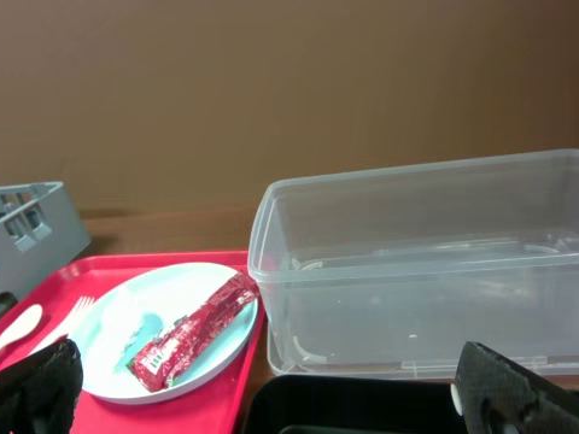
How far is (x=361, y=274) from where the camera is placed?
0.869ft

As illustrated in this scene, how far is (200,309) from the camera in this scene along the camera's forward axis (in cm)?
35.9

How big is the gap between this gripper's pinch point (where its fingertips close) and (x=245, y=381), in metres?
0.229

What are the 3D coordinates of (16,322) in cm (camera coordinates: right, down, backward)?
(-30.0, 11.6, -41.1)

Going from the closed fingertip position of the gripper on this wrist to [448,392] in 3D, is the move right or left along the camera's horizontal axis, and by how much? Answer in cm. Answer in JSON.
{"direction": "right", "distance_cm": 10.2}

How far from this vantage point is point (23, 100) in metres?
0.604

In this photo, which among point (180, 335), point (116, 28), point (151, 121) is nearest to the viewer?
point (180, 335)

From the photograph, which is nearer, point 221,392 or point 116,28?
point 221,392

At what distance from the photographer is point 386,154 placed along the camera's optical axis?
0.594 m

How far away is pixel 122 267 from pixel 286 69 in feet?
1.151

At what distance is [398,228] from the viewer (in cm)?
44.2

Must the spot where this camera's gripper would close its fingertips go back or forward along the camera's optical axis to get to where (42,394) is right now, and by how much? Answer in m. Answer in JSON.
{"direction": "back", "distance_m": 0.018}

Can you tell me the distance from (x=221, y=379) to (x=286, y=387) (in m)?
0.080

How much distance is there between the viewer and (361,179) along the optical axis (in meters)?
0.415

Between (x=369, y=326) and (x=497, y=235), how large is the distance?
0.234 meters

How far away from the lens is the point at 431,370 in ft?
0.990

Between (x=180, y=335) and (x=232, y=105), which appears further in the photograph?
(x=232, y=105)

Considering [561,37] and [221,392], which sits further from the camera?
[561,37]

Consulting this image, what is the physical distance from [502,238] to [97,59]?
0.593 m

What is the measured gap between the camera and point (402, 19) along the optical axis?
509 mm

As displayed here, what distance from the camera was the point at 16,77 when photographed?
1.927 ft

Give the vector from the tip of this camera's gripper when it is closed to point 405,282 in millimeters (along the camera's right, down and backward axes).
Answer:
(83, 10, -171)

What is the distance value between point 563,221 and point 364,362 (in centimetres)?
27.2

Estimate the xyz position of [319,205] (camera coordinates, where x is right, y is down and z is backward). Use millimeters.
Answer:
(32, -12, -429)

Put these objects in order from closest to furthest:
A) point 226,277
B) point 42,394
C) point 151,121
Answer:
point 42,394
point 226,277
point 151,121

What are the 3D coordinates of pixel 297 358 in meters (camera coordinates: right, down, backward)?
(0.006, 0.118, -0.325)

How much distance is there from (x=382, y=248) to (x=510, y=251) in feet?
0.432
